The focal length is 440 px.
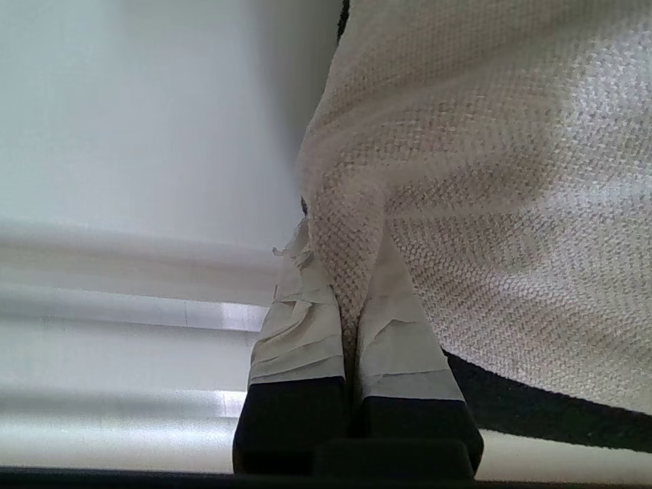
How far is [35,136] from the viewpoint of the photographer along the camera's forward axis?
0.557 feet

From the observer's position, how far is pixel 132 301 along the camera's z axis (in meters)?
0.20

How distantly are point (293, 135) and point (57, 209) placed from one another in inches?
4.15

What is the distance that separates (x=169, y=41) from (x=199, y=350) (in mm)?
136

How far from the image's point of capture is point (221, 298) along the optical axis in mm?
203

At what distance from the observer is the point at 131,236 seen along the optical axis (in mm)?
189

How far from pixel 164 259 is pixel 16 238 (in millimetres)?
61

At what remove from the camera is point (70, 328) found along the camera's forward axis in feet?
0.63

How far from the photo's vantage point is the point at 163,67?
18.0cm

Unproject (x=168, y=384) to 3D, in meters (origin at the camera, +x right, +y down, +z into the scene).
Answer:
(-0.074, 0.066, 0.204)

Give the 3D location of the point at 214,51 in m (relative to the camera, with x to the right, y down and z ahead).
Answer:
(-0.047, -0.081, 0.186)

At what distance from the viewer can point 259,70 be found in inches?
7.54

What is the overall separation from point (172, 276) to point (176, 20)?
0.11 meters

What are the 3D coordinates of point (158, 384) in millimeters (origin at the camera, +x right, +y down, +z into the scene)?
(-79, 66, 203)

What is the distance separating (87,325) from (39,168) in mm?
72

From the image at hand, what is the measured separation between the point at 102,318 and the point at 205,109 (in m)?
0.10

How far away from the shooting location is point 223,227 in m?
0.20

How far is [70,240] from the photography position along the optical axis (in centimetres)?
18.4
